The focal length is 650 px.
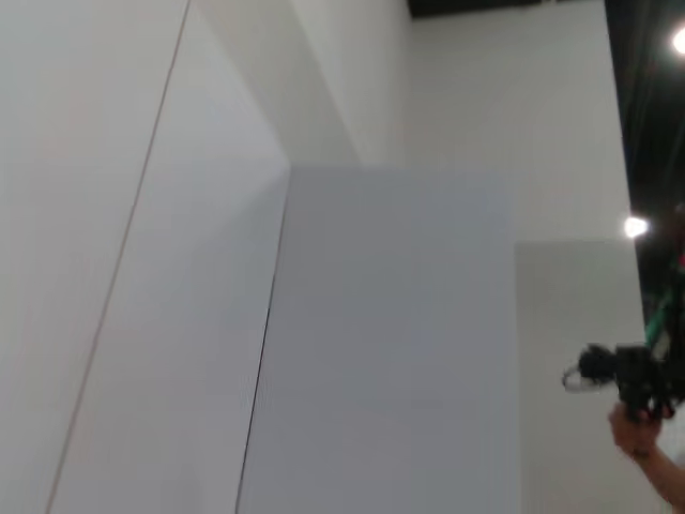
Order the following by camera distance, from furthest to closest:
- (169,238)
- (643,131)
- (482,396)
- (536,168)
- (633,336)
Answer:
(643,131) > (536,168) > (633,336) > (482,396) > (169,238)

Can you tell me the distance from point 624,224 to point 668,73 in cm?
212.7

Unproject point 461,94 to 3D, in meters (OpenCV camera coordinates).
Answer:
(0.480, -0.628, 2.485)

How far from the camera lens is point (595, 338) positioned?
74.02 inches

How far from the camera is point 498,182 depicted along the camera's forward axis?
111.2 centimetres

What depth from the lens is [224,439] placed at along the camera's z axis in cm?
88.5

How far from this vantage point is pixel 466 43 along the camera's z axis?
2614mm

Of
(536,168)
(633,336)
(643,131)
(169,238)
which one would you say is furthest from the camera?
(643,131)

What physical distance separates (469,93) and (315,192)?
152.2cm

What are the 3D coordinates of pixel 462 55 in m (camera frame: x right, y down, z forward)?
(0.503, -0.809, 2.588)

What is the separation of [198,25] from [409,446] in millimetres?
647

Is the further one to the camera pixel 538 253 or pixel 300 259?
pixel 538 253

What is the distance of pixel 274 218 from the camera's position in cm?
109.5

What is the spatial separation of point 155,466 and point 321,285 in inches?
16.67

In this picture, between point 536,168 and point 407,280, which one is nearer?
point 407,280

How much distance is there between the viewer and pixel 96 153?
646mm

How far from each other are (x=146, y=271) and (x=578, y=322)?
151.9 cm

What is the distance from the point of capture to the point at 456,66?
256.4cm

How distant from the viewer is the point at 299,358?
1008mm

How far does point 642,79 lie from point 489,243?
3.24m

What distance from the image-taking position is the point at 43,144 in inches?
22.60

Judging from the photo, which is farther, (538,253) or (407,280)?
(538,253)

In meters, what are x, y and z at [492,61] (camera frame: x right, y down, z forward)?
(0.606, -0.764, 2.525)
